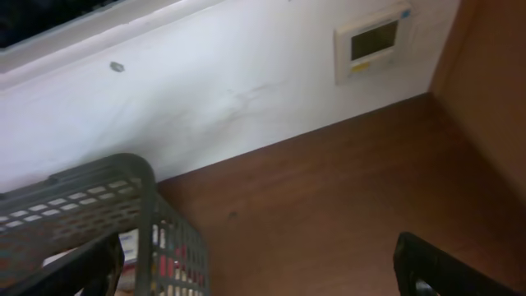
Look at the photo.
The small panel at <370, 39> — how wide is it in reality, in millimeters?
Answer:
133 millimeters
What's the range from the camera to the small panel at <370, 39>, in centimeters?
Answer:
44.8 centimeters
